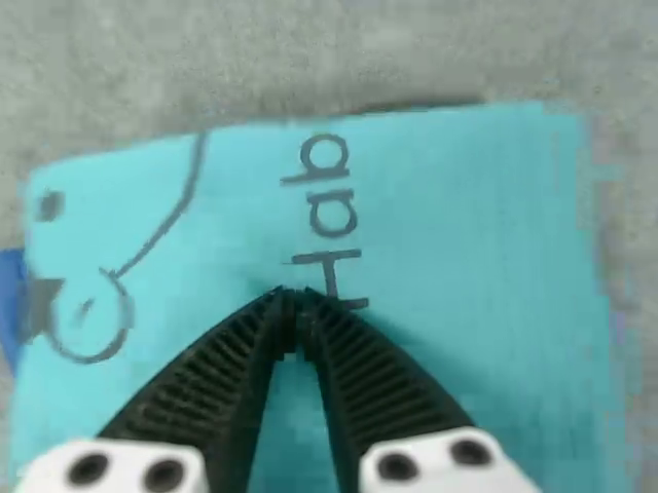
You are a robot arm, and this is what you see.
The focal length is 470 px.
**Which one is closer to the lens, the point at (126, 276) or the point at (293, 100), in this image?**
Closer: the point at (126, 276)

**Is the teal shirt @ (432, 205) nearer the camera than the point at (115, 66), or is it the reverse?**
It's the teal shirt @ (432, 205).

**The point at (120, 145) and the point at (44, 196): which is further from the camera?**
That would be the point at (120, 145).

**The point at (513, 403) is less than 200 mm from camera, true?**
Yep.

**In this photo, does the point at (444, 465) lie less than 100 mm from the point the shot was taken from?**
Yep.

